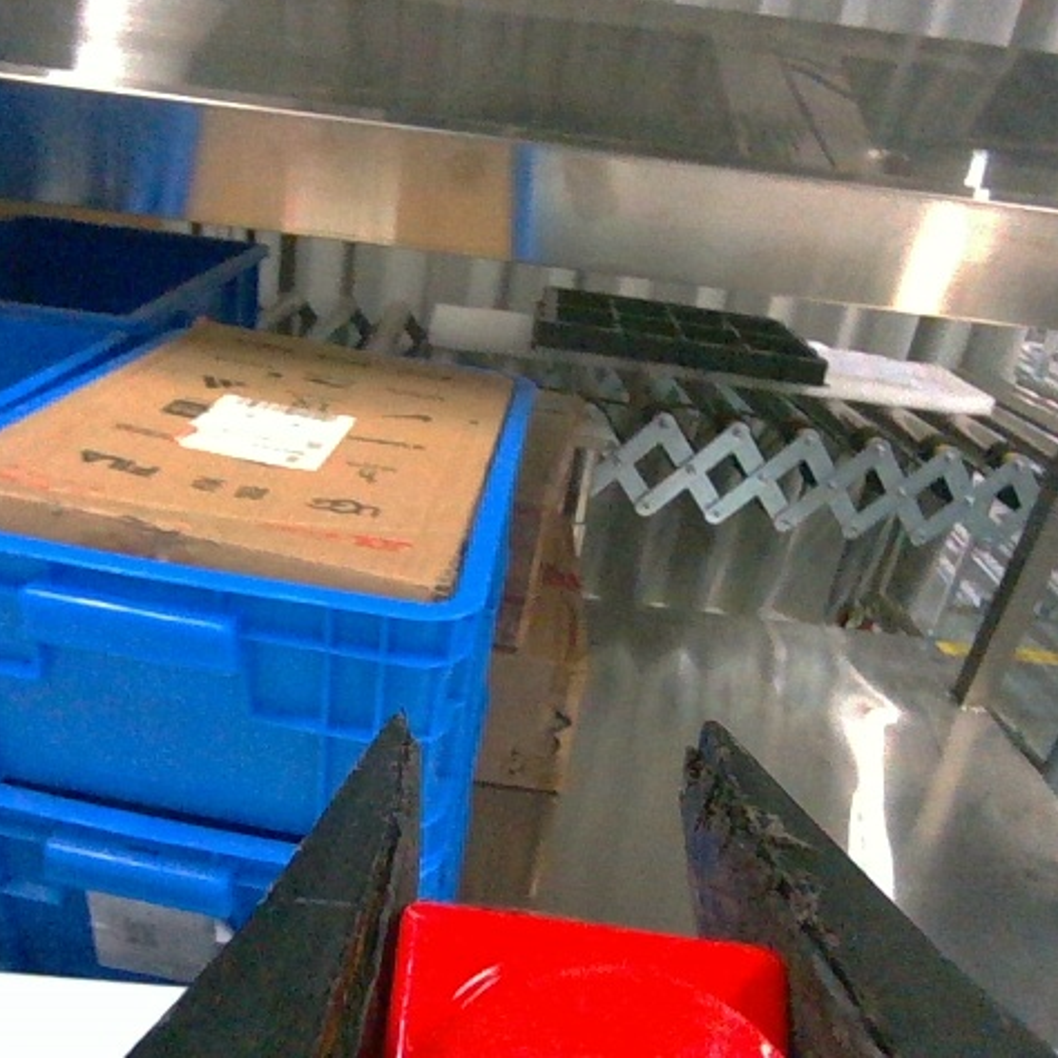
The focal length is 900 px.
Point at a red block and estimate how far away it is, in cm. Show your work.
Location: (492, 985)
Opposite edges: (396, 979), (784, 979)
Size in the image = 784 - 396 = 388 px
Real size ≈ 3.2 cm
Depth = focal length × real size / size in the image = 900 × 3.2 / 388 = 7.4 cm
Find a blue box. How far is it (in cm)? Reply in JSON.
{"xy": [130, 679], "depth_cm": 44.0}
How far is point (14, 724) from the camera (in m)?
0.465
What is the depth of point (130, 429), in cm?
57.0
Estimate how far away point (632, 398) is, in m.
1.400
